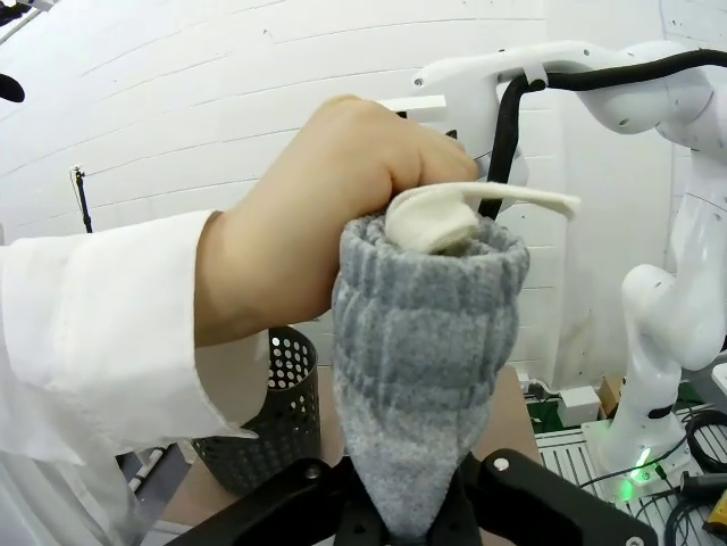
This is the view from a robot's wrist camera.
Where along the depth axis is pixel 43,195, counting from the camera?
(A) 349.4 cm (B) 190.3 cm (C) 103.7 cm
B
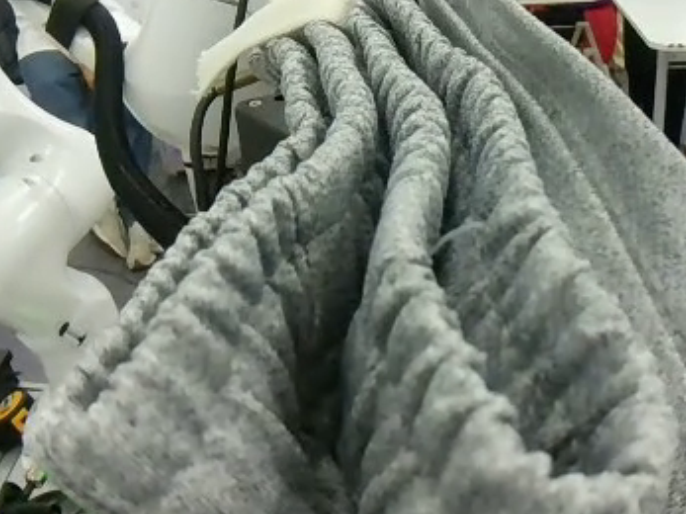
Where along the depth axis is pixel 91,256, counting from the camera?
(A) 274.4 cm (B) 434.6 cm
A
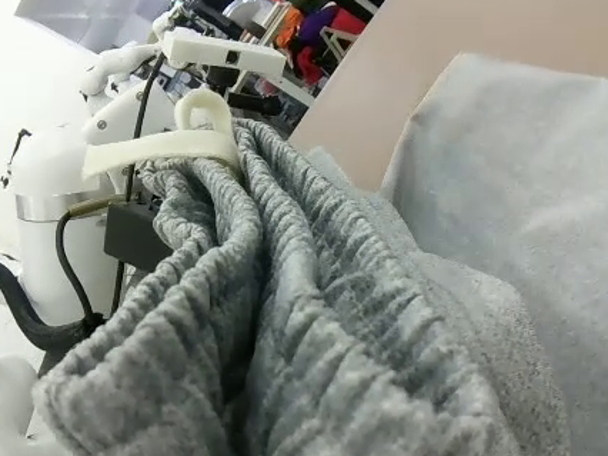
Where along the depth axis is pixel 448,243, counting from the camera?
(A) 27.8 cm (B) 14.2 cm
A
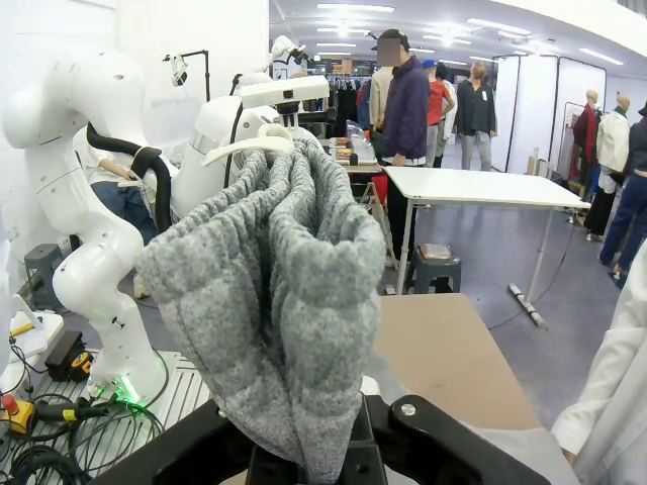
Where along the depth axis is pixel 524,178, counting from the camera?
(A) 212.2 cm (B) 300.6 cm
A
